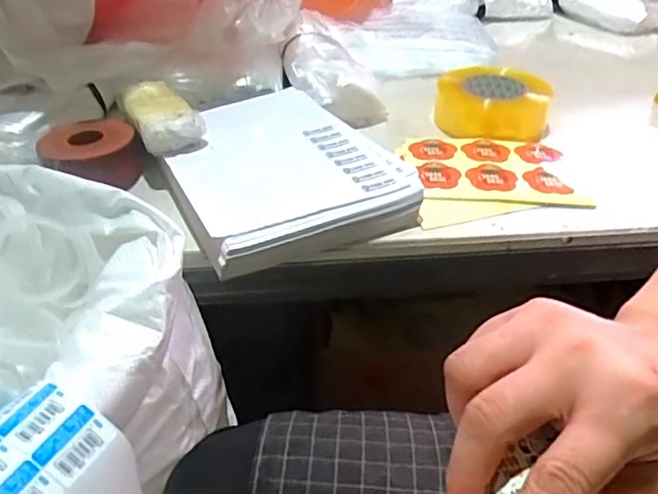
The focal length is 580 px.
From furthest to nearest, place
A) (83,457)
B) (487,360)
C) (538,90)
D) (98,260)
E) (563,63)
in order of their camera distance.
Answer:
(563,63), (538,90), (98,260), (83,457), (487,360)

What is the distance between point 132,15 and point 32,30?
0.13 meters

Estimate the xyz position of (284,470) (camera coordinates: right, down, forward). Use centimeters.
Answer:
(-2.5, 12.9, 33.7)

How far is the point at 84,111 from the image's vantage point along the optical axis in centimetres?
77.5

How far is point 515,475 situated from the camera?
9.42 inches

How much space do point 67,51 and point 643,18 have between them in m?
0.92

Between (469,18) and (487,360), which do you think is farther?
(469,18)

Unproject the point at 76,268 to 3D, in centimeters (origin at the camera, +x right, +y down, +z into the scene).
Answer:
(-19.5, 1.6, 45.0)

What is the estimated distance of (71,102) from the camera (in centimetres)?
75.8

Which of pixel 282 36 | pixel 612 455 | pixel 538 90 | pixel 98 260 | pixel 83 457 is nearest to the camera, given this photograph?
pixel 612 455

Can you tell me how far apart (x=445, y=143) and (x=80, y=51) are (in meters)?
0.47

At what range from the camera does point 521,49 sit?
3.427 feet

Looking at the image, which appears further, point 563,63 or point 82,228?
point 563,63

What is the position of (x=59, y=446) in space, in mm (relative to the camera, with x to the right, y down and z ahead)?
(-137, 102, 297)

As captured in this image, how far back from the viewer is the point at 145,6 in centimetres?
78.0

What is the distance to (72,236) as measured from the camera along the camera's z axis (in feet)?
1.47

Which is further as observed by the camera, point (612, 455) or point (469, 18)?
point (469, 18)

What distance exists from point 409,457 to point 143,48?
0.64m

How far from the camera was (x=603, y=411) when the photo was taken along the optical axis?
0.734 feet

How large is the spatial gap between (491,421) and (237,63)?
71.0 cm

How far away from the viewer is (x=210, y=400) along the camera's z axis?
0.46m

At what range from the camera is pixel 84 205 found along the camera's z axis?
45.1 cm

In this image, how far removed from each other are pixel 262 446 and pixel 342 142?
379mm
